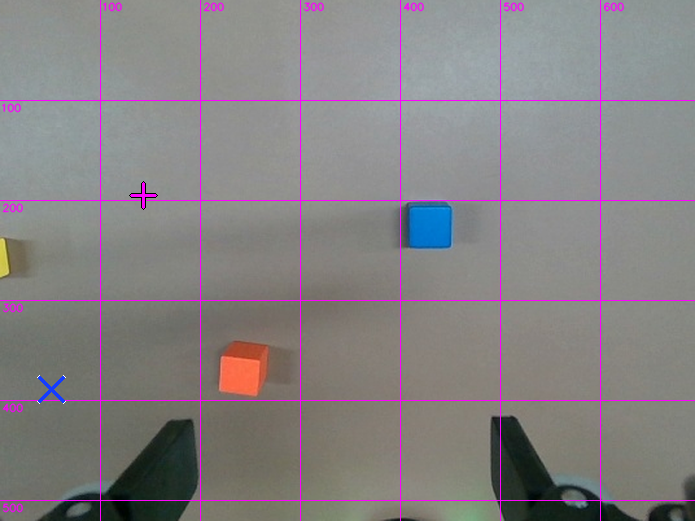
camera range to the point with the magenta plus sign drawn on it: 64.9 centimetres
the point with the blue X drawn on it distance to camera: 72.8 centimetres
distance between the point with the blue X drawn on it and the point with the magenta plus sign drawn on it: 31.5 centimetres
